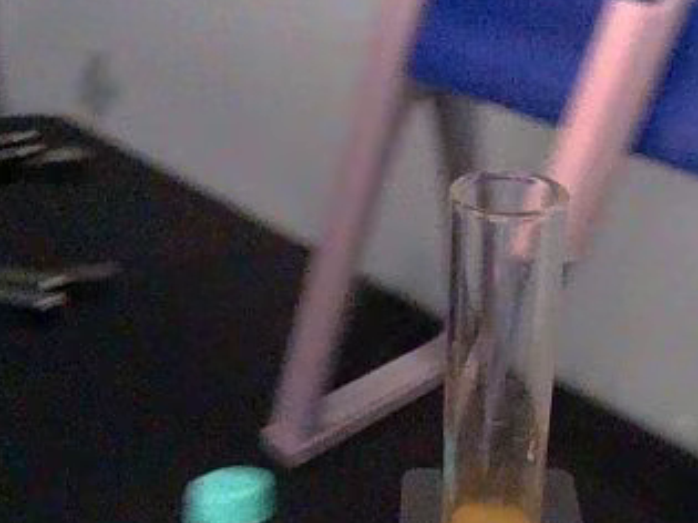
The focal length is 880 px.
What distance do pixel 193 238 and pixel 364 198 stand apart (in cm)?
30.4

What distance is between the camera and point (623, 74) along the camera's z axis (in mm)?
297

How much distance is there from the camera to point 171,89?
0.765 metres

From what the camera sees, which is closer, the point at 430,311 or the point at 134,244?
the point at 430,311

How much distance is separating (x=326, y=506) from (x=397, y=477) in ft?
0.139

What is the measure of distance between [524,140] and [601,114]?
0.697ft

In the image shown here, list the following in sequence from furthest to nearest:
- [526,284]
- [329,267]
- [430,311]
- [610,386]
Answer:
1. [430,311]
2. [610,386]
3. [329,267]
4. [526,284]

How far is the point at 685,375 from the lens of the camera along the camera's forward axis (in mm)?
479

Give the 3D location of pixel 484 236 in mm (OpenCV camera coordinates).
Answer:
(18, -3, 113)

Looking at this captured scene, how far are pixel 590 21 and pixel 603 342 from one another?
0.236 meters

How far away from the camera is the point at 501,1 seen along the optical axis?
363 mm

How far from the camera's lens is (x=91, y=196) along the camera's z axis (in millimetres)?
742

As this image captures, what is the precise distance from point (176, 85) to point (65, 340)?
0.288 metres

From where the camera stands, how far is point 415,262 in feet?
2.009

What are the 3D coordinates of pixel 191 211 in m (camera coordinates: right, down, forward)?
(-0.126, -0.041, 0.728)

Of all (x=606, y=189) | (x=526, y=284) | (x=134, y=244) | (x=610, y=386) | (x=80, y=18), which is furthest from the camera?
(x=80, y=18)

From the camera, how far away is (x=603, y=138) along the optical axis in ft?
1.007

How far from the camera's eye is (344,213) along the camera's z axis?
0.413 metres

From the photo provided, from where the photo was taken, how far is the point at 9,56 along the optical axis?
3.160 ft

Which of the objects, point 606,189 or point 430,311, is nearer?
point 606,189

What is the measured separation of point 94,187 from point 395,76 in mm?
431

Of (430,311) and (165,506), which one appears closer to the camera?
(165,506)

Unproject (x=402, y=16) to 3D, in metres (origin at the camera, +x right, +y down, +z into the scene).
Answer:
(0.024, -0.111, 0.390)
